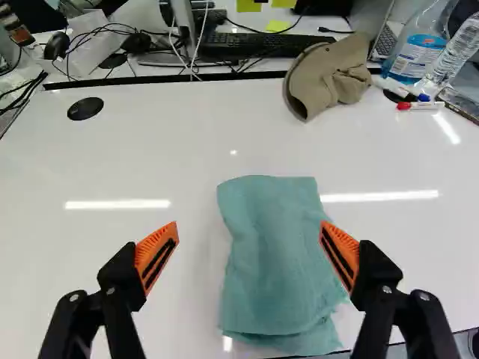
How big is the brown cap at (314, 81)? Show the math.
Actual span ≈ 25.4 cm
Edge pixels: (283, 93), (366, 61)
Span in pixels = √((366 − 283)² + (93 − 61)²) = 89 px
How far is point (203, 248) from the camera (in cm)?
28.2
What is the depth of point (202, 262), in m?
0.272
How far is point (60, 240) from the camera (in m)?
0.275
